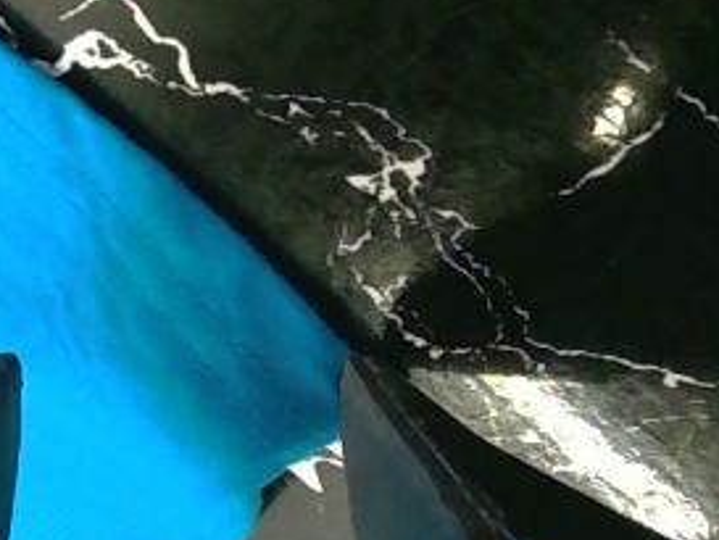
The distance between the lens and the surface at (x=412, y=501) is 10.6 cm.
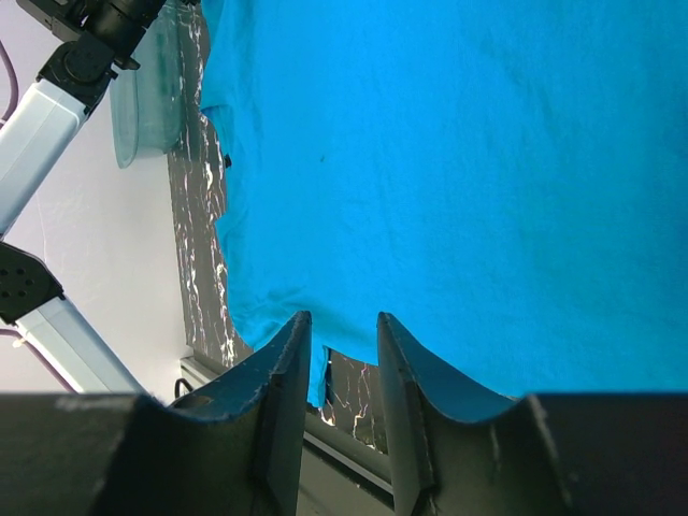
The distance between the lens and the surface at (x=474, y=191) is 24.0 cm.
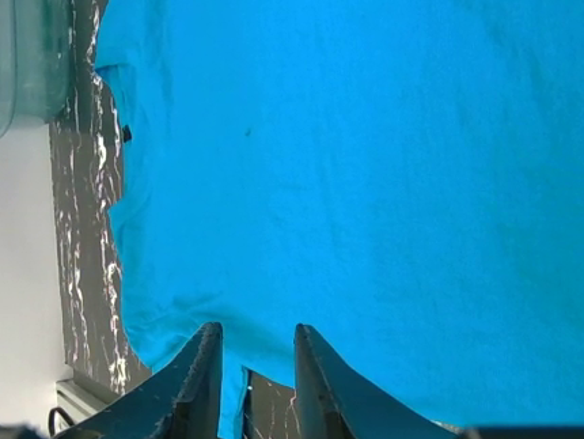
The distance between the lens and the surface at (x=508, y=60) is 22.3 cm.
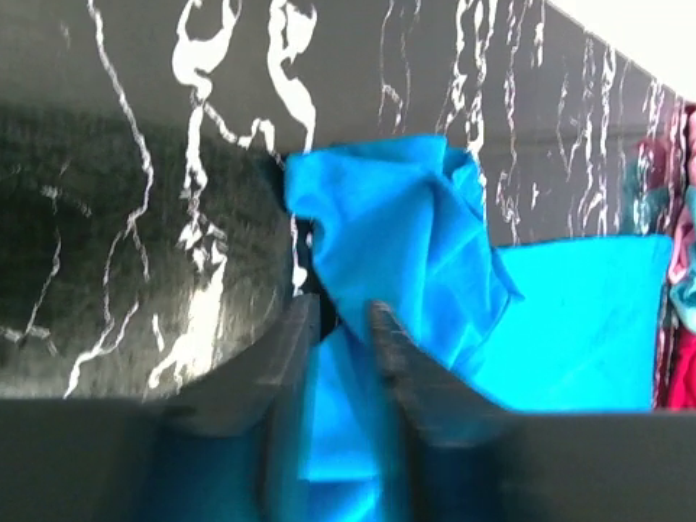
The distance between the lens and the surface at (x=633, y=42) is 46.3 cm.
